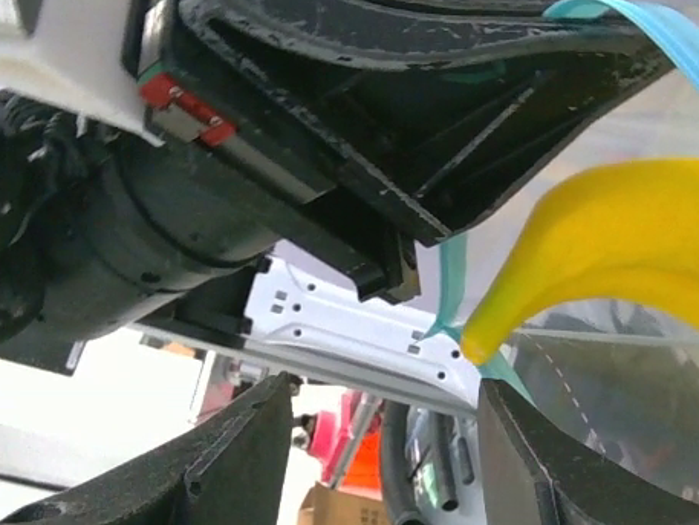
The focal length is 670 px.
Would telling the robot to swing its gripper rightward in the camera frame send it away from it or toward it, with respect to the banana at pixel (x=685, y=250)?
toward it
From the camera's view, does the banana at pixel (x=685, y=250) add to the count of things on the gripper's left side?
no
